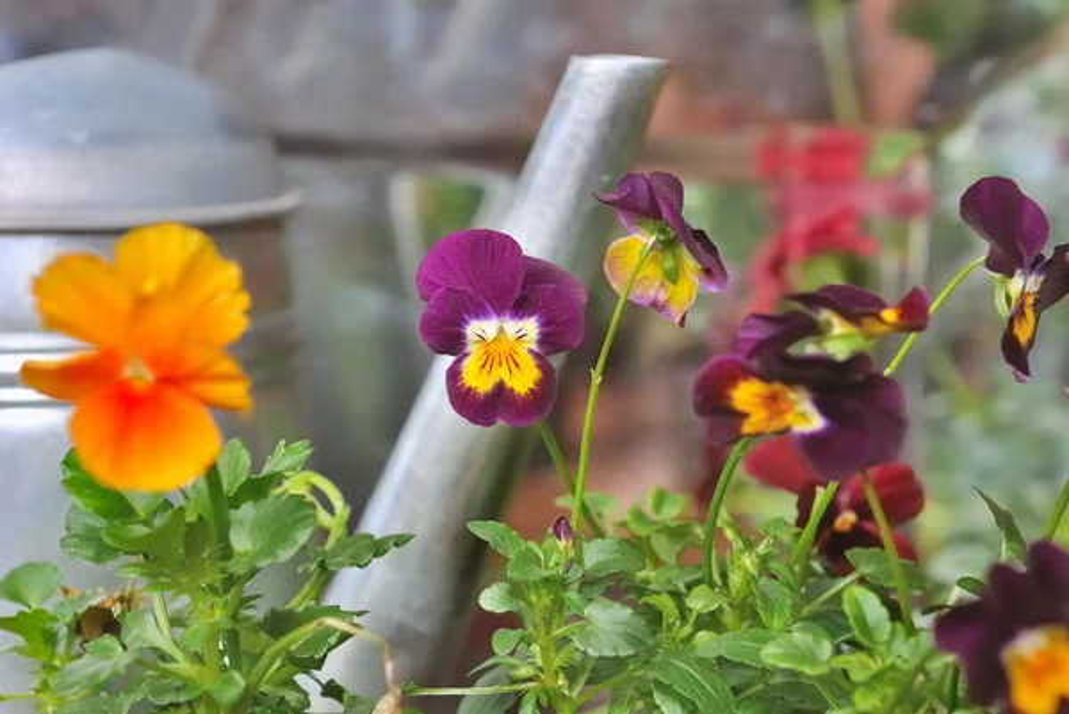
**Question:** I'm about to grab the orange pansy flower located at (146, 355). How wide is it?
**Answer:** Something like 5 cm.

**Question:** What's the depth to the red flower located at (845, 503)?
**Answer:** Looks like 39 cm.

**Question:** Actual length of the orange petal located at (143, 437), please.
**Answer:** I'd say 3 cm.

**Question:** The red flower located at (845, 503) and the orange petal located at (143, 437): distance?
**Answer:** It's about 19 cm.

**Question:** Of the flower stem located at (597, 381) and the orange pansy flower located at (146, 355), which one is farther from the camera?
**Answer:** The farther one is the flower stem.

